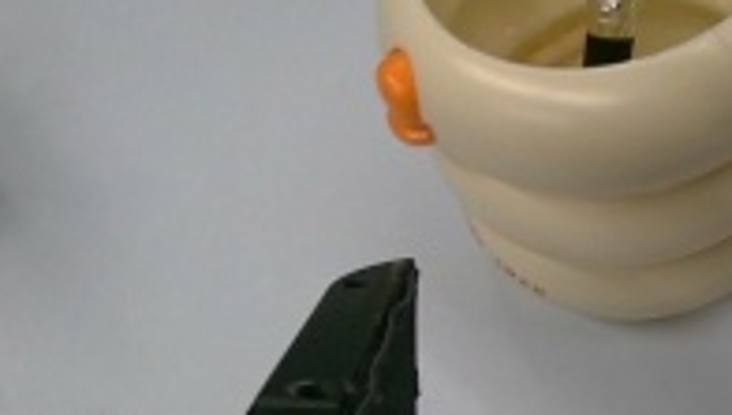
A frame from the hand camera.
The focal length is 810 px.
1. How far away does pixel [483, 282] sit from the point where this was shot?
Roughly 24.1 centimetres
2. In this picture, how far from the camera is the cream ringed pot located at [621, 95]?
Roughly 14.3 centimetres
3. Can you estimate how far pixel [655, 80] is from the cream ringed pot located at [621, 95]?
Roughly 0.7 centimetres
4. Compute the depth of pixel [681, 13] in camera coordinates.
Roughly 22.4 centimetres
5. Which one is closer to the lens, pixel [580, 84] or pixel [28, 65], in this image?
Pixel [580, 84]
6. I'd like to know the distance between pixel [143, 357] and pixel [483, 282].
Roughly 11.5 centimetres
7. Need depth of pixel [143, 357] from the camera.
Roughly 27.7 centimetres
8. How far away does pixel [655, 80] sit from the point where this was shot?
Roughly 14.1 centimetres
